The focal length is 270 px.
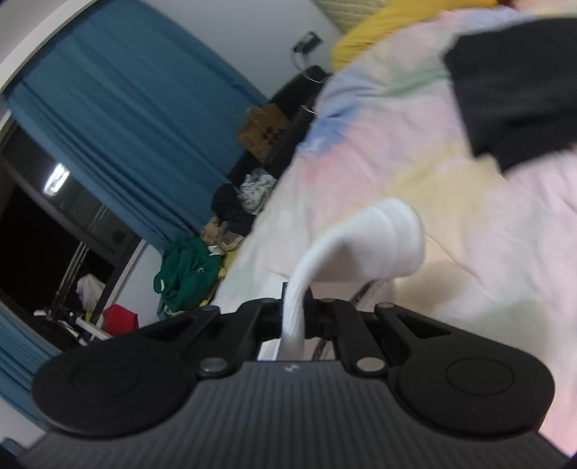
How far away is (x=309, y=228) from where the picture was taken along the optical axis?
0.55 metres

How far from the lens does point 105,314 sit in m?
1.16

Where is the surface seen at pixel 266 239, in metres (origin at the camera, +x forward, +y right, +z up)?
(0.645, -0.066, -0.027)

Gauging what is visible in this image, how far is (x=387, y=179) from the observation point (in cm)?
45.5

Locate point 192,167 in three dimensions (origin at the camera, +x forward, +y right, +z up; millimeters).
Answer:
(1704, -693, 410)

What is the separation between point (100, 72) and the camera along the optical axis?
126.1 centimetres

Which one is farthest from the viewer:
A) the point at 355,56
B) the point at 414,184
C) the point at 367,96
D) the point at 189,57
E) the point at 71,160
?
the point at 189,57

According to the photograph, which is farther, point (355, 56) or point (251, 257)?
point (355, 56)

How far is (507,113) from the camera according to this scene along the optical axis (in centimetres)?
23.8

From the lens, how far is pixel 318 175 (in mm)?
644

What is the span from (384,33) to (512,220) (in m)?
0.79

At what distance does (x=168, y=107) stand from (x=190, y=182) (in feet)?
1.84

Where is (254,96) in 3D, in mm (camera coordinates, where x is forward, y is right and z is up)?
(1903, -307, 1025)

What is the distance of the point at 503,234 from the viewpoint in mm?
238

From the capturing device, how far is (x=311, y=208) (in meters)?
0.59

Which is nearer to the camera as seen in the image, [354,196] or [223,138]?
[354,196]

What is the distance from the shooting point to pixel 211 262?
1.33 meters

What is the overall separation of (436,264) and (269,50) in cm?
169.9

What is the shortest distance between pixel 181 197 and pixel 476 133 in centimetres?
169.6

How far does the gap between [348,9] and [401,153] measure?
876 mm

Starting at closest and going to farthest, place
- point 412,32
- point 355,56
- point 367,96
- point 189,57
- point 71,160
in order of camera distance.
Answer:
1. point 412,32
2. point 367,96
3. point 355,56
4. point 71,160
5. point 189,57

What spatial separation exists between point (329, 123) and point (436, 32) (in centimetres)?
43.3

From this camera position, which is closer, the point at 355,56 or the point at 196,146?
the point at 355,56
